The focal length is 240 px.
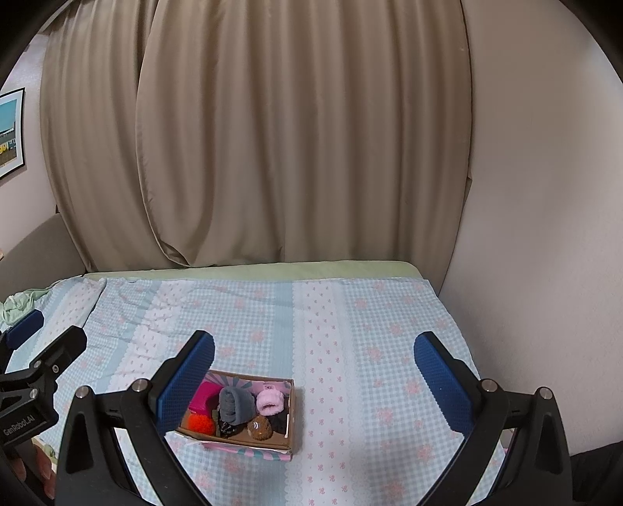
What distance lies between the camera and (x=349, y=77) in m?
0.640

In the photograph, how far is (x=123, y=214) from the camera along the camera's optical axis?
0.834m

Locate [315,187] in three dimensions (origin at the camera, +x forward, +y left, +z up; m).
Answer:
(0.894, -0.015, 0.298)

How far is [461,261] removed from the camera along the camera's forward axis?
2.795 feet

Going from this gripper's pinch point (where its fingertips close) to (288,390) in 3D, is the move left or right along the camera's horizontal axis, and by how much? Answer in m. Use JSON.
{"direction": "left", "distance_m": 0.053}

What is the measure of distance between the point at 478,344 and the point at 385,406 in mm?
510

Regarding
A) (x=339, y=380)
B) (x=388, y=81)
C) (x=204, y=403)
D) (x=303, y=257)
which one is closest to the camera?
(x=204, y=403)

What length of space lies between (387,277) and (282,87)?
0.803m

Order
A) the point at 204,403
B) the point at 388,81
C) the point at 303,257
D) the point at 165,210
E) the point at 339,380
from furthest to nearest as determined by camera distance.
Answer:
the point at 303,257
the point at 165,210
the point at 388,81
the point at 339,380
the point at 204,403

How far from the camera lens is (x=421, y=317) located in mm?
711

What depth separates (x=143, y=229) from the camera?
2.895 ft

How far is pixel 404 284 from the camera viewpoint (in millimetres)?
849

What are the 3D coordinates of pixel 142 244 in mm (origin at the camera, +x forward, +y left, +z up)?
(933, 814, 96)

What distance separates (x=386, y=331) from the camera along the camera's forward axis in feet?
2.230

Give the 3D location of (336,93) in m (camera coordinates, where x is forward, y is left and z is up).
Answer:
(0.673, -0.085, 0.596)

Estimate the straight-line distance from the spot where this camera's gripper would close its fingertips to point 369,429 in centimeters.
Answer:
47.8

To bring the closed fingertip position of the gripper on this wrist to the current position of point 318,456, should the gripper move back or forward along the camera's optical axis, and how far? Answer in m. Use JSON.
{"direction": "forward", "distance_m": 0.262}

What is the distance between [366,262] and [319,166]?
438 mm

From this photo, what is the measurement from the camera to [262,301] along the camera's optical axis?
0.800m

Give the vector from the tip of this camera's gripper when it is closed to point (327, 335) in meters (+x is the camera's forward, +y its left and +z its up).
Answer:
(0.552, -0.045, -0.173)

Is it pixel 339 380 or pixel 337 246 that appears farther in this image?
pixel 337 246

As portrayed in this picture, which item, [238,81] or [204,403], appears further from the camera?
[238,81]

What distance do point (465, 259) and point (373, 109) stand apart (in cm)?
68.6

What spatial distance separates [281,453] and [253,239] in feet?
2.603

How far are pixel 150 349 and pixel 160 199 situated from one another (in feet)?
1.905

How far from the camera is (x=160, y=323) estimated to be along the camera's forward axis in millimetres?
701

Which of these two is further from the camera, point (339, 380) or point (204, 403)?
point (339, 380)
